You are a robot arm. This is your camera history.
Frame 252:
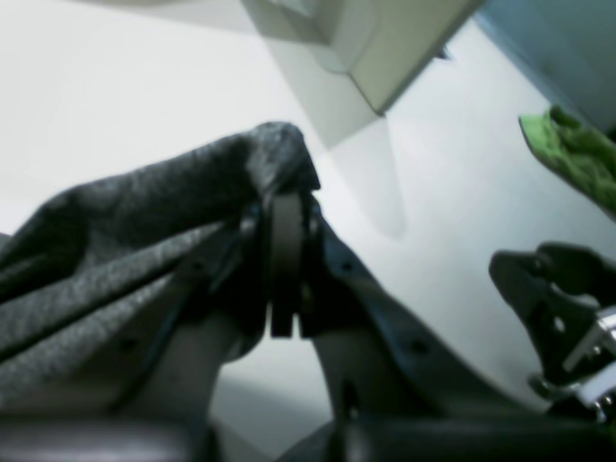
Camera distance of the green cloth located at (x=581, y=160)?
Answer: ~77.5 cm.
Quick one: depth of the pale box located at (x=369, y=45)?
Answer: ~55.7 cm.
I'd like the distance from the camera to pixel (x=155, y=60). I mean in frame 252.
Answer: ~40.4 cm.
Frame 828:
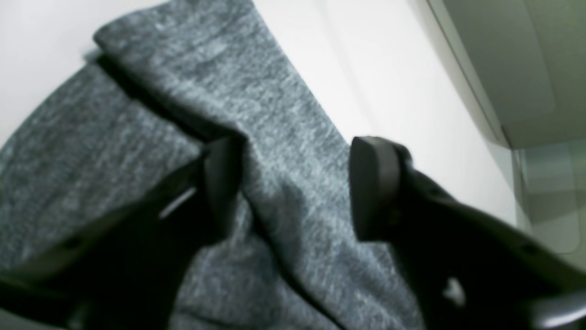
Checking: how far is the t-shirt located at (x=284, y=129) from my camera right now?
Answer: ~16.3 cm.
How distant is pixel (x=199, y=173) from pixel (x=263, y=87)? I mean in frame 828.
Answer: ~9.3 cm.
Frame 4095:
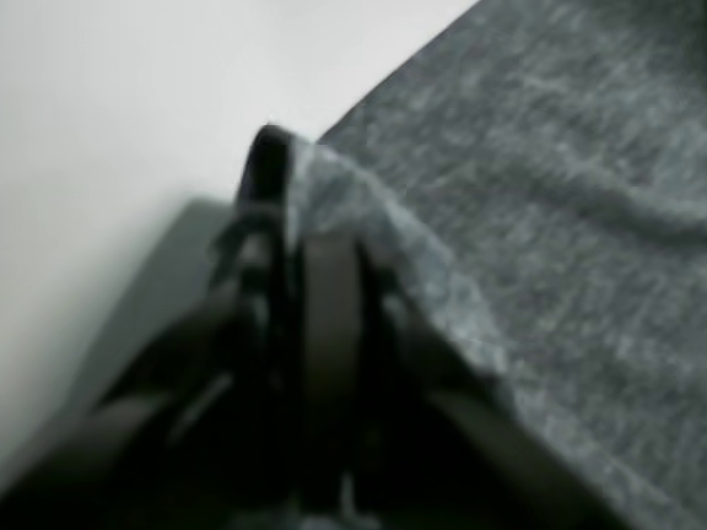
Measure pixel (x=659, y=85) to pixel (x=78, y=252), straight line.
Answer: ~17.5 cm.
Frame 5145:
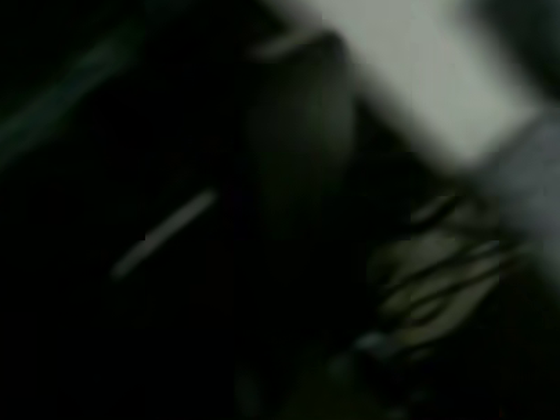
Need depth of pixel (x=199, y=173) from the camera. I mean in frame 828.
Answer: ~8.2 cm.
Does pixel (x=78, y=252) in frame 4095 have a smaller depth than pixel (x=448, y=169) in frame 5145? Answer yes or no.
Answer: Yes.
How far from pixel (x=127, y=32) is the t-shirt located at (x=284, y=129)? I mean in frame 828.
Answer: ~9.2 cm.
